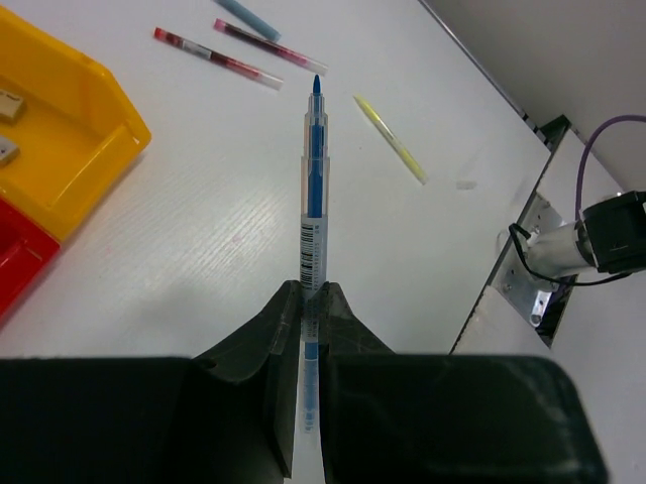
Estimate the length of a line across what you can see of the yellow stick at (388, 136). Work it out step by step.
Real span ≈ 14.2 cm
Edge pixels: (356, 96), (425, 181)
Span in the image = √((425 − 356)² + (181 − 96)²) = 109 px
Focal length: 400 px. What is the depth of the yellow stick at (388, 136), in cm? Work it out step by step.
Distance from the camera = focal length × real span / span in the image = 400 × 14.2 / 109 = 52.1 cm
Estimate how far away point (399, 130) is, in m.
0.522
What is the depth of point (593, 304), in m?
0.592
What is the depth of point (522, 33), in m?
0.655
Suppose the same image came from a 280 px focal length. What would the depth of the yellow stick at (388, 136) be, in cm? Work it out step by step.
Distance from the camera = focal length × real span / span in the image = 280 × 14.2 / 109 = 36.5 cm
